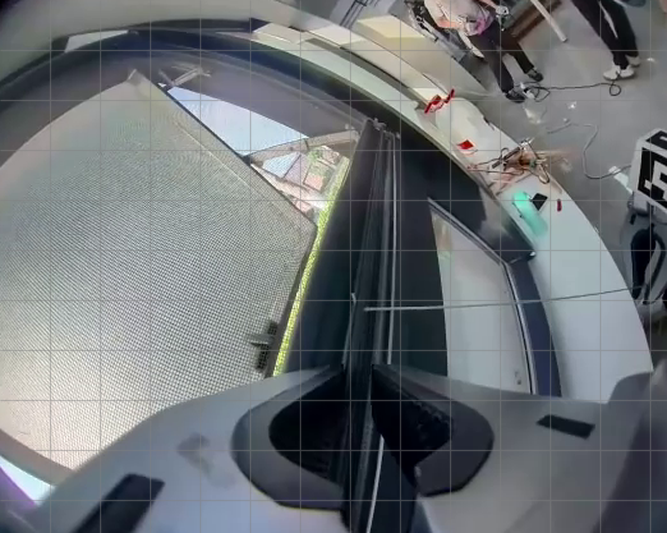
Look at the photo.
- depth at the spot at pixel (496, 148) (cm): 78.9
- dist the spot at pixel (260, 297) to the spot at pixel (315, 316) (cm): 38.9
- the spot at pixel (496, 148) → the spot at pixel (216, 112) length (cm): 133.0
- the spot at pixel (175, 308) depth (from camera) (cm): 32.3
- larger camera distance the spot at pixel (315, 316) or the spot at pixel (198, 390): spot at pixel (198, 390)
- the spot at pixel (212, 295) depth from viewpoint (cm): 38.4
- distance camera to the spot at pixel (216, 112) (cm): 38.7
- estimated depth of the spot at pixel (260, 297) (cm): 46.4
